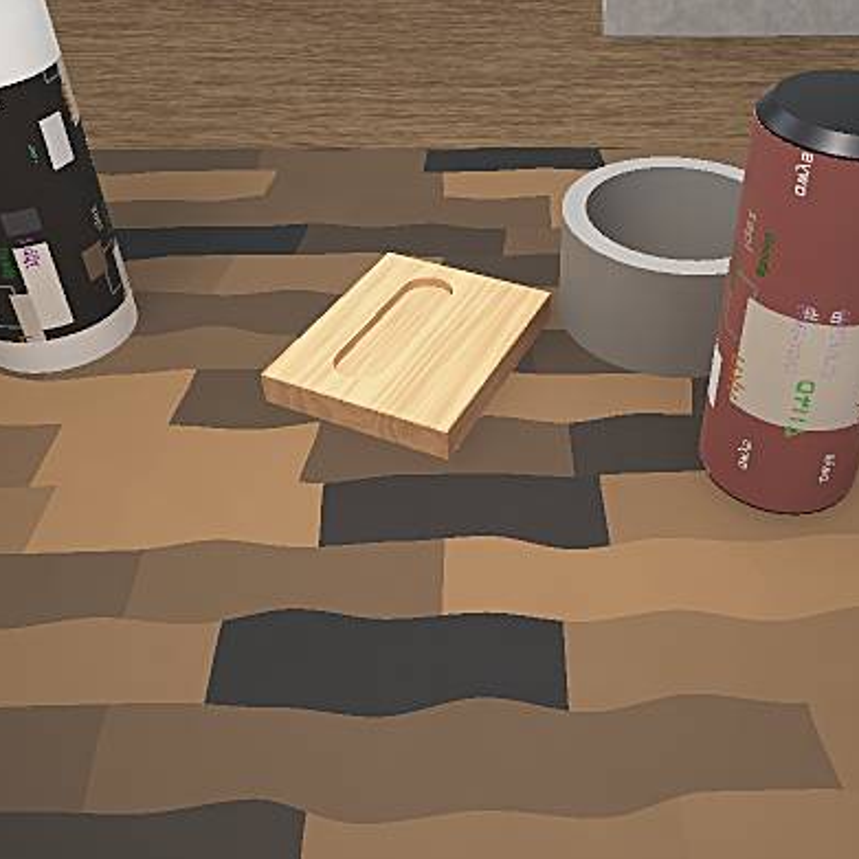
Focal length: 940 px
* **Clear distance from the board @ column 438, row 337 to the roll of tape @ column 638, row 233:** 0.005 m
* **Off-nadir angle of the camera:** 48°
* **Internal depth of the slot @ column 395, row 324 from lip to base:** 0.005 m
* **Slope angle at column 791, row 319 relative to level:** 90°
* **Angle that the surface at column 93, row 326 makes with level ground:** 89°
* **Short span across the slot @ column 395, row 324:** 0.022 m
